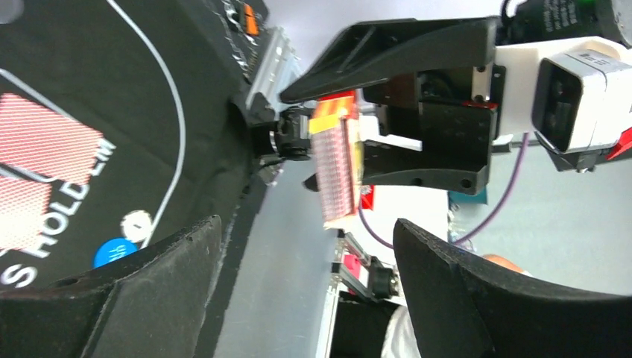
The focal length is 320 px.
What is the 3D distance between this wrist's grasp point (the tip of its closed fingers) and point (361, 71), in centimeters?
9.8

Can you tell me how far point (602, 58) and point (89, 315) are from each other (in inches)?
9.15

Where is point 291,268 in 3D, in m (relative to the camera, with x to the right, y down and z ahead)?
(-0.043, 0.194, 0.720)

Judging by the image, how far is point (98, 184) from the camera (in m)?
0.357

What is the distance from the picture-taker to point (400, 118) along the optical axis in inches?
10.13

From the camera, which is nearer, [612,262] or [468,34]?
[468,34]

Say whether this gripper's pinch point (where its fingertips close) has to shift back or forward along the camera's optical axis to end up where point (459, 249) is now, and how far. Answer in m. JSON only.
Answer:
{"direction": "back", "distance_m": 0.049}

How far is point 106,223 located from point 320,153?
0.316 metres

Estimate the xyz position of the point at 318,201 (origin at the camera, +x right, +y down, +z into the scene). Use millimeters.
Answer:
(23, 53, 866)

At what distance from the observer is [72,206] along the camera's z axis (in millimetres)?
333

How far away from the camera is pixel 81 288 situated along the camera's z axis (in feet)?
0.214

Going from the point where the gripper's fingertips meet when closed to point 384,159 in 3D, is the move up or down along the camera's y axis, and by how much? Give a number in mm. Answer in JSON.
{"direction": "up", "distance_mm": 34}

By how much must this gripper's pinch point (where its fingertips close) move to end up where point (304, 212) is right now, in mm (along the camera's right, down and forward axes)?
(-12, 56, 643)

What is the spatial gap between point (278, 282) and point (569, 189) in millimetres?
2703

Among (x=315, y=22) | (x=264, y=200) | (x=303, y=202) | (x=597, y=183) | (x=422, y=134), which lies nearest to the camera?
(x=422, y=134)

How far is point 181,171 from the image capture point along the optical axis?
1.521ft

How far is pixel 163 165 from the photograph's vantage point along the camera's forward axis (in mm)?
436

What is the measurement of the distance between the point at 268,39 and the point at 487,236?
2.443 meters

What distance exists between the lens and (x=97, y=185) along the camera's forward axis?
35.7 centimetres

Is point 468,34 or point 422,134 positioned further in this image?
point 422,134

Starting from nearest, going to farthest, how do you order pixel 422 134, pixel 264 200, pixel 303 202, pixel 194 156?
pixel 422 134 < pixel 194 156 < pixel 264 200 < pixel 303 202

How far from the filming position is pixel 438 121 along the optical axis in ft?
0.732

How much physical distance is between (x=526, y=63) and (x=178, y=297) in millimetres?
213

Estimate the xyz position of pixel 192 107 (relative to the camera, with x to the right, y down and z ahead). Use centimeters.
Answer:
(-17.8, -11.3, 48.7)

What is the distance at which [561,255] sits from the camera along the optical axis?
7.372ft

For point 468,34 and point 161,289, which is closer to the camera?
point 161,289

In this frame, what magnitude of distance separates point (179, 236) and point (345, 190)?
0.093 m
